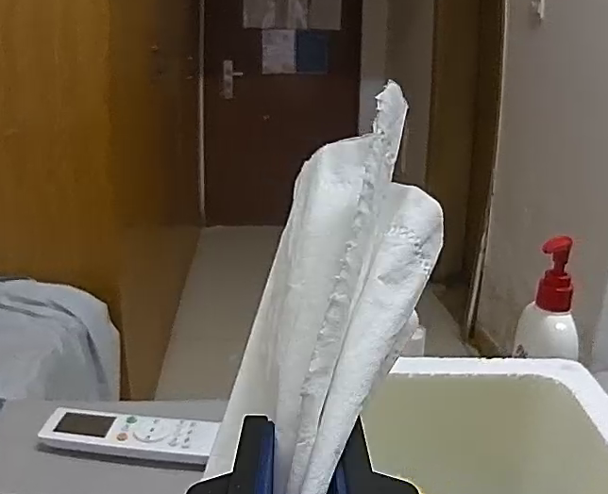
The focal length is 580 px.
The distance from the camera to the surface at <83, 318> is 1.28 metres.
Out of the surface at <163, 232> and the surface at <353, 90>, closest to the camera is the surface at <163, 232>.
In this image, the depth of the surface at <283, 80> is roughly 3.74 metres.
Along the camera's viewing axis, the surface at <440, 56> is 2.69 metres out.
The distance between the lens and the surface at <124, 16> is 1.36 metres.
As far as I can tell, the surface at <156, 308> is 2.02 metres from the camera.
A straight line from the surface at <156, 308> to the surface at <124, 16> would be 1.05 metres long.
